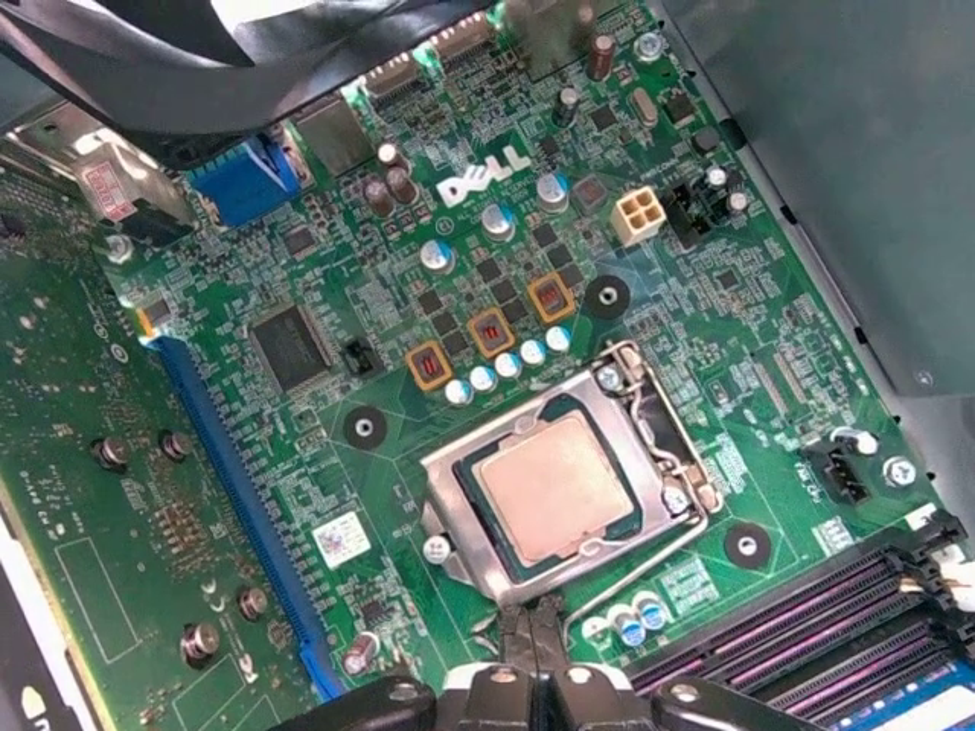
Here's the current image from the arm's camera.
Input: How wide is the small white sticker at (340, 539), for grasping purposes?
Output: 0.013 m
